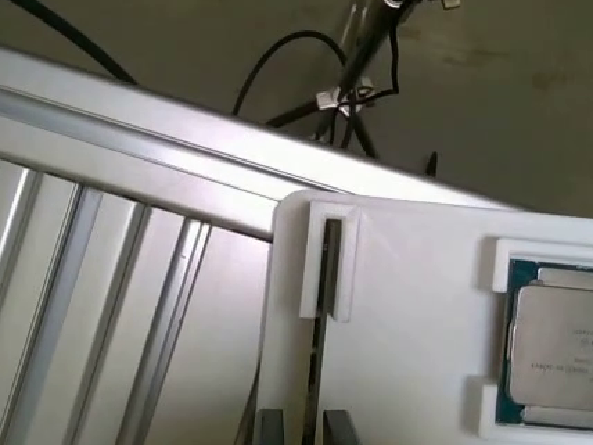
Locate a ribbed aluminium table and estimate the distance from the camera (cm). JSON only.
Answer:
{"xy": [32, 344], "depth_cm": 18.5}

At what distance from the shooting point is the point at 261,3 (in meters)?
1.075

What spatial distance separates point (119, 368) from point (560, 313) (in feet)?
0.483

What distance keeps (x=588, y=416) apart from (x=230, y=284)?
123 mm

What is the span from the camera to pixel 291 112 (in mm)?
733

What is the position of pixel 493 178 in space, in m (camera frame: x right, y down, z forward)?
(0.385, -0.087, 1.088)

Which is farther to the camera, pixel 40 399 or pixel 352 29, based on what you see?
pixel 352 29

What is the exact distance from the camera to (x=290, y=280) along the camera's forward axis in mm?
185

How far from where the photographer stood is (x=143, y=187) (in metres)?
0.189

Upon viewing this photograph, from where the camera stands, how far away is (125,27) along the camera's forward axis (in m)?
1.048

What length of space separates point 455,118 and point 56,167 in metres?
1.004

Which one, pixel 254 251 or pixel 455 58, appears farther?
pixel 455 58

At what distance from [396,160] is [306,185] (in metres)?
0.906

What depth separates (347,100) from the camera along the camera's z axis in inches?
26.06

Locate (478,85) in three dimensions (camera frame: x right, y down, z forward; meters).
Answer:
(0.360, -0.272, 1.100)

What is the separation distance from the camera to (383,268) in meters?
0.186

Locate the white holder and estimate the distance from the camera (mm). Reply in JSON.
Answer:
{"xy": [405, 344], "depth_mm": 186}

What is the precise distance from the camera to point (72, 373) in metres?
0.186

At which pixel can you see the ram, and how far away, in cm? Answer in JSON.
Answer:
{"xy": [315, 358], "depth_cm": 17.3}

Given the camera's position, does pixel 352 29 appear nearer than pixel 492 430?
No
